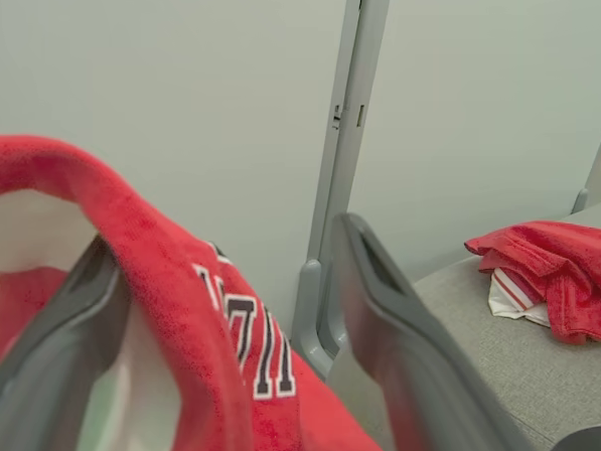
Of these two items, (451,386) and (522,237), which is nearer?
(451,386)

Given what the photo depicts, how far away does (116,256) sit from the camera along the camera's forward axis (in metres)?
0.089

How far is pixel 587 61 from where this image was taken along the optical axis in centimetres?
114.6

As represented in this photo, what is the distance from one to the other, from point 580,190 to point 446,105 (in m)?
0.696

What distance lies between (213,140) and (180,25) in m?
0.149

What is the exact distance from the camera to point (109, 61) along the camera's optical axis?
0.479m

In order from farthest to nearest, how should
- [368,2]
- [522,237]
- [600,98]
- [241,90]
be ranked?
[600,98] → [368,2] → [241,90] → [522,237]

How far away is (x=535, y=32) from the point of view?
3.193 ft

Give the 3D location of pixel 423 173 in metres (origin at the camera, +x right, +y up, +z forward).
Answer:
(0.222, 0.097, 0.943)

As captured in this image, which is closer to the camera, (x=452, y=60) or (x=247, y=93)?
(x=247, y=93)

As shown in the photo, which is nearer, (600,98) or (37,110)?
(37,110)

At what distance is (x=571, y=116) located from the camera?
47.58 inches

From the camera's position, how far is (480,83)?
93.4 centimetres

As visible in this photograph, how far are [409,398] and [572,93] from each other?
126.9 cm

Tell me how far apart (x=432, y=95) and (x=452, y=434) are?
33.69 inches

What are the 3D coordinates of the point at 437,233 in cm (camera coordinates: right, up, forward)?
(27.5, -1.3, 105.6)

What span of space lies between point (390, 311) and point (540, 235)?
0.503m

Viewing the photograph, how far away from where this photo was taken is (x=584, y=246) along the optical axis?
51.6cm

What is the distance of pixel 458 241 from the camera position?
1.124 meters

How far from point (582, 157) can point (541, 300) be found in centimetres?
95.5

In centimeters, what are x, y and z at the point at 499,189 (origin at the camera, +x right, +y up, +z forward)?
(42.9, 8.0, 114.2)

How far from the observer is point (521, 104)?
1.051 metres

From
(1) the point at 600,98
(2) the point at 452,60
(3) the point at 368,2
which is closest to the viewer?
(3) the point at 368,2
